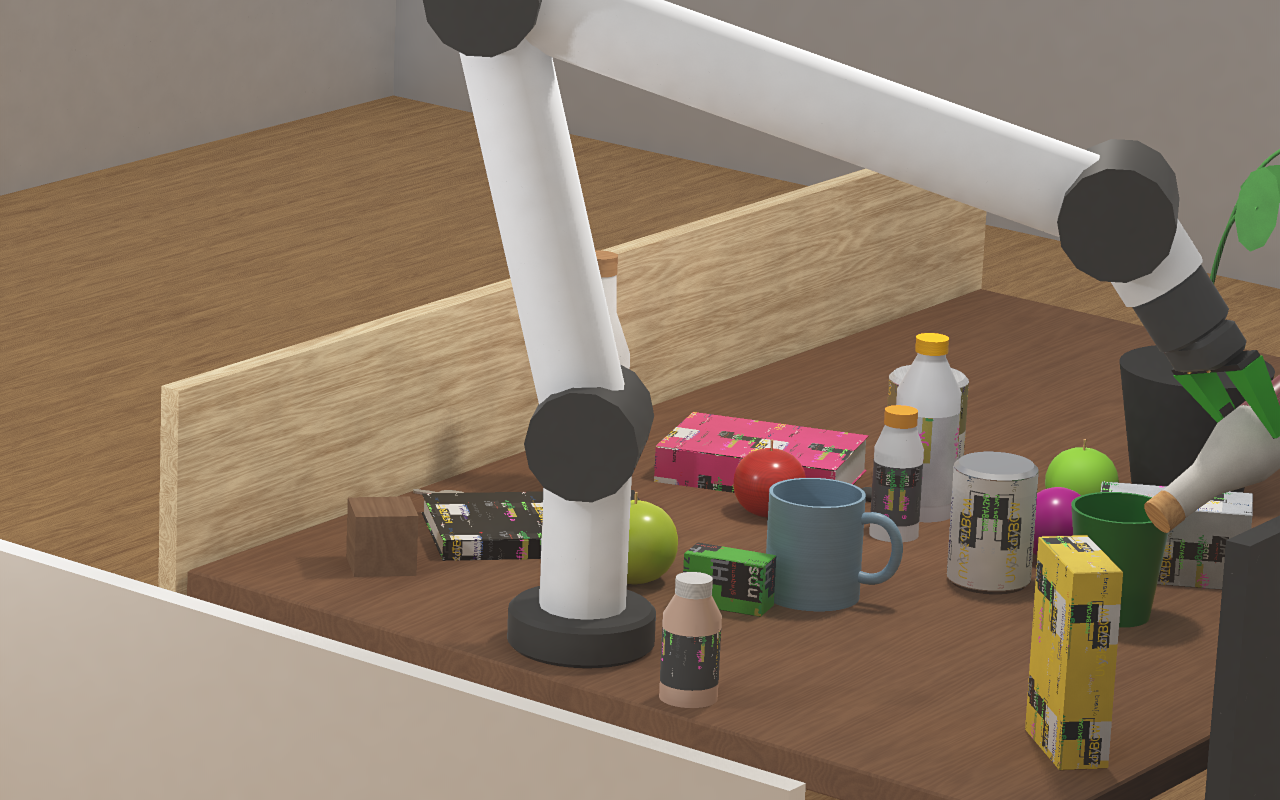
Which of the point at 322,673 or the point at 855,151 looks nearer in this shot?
the point at 322,673

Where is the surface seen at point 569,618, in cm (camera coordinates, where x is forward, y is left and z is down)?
(402.2, 5.8, 18.1)

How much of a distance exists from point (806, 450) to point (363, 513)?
1.628ft

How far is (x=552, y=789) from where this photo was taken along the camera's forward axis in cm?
352.0

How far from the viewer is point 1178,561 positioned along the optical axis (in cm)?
427.1

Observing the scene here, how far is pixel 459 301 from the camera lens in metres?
4.460

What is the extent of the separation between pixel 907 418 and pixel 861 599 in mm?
208

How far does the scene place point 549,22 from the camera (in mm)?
3880

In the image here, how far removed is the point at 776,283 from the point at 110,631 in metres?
1.286

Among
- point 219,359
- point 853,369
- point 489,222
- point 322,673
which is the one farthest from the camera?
point 489,222

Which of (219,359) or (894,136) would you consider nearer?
(894,136)

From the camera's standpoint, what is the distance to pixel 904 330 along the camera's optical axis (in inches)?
197.98

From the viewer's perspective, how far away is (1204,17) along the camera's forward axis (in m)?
7.744

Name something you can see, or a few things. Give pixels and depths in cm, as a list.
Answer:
- mug (822, 543): 415.4 cm
- box (1073, 652): 380.4 cm

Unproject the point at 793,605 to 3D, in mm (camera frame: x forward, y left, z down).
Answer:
(4174, -132, 177)

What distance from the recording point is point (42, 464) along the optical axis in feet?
21.699

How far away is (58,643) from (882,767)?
2.147ft

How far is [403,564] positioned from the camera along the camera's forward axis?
421.1cm
